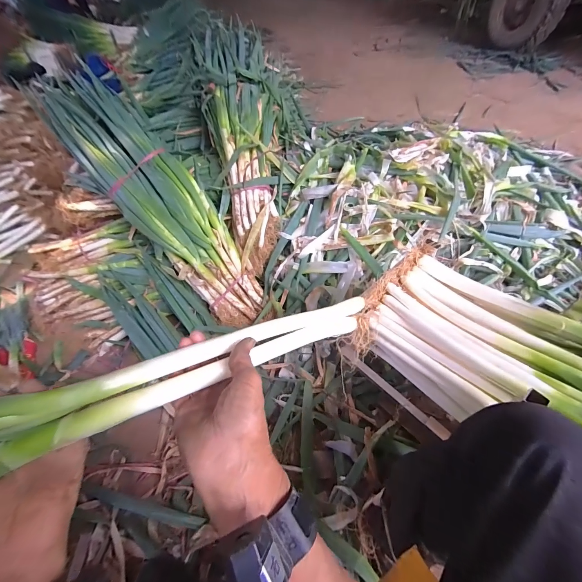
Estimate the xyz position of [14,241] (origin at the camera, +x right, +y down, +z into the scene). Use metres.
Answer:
(-1.350, -0.241, 1.390)

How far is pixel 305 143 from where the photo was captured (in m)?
1.216

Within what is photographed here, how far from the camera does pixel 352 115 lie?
2344 millimetres

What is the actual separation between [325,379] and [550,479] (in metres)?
0.560

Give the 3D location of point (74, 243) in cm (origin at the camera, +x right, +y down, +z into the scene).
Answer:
(-83.4, -18.2, 109.4)

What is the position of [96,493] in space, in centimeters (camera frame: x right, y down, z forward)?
(-51.1, 53.3, 74.8)

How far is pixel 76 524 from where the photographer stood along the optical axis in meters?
0.687

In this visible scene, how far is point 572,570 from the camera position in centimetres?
26.9

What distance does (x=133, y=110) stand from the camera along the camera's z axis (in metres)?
0.936

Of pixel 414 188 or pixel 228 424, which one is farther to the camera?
pixel 414 188

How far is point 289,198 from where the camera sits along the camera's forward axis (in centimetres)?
111.1

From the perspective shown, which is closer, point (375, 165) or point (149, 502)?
point (149, 502)

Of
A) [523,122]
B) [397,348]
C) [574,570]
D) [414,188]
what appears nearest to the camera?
[574,570]

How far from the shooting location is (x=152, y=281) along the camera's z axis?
3.375ft

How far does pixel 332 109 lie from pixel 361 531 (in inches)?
109.67

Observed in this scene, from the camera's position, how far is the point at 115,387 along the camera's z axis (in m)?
0.266

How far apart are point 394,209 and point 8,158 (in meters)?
1.927

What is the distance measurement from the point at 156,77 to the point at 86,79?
4.991 feet

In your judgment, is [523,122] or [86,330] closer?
[86,330]

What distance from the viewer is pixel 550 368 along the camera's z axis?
0.496 meters

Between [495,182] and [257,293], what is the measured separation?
3.083 feet

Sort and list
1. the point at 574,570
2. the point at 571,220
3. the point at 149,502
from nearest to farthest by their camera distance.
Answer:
the point at 574,570
the point at 149,502
the point at 571,220

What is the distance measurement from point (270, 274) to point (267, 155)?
0.442 meters
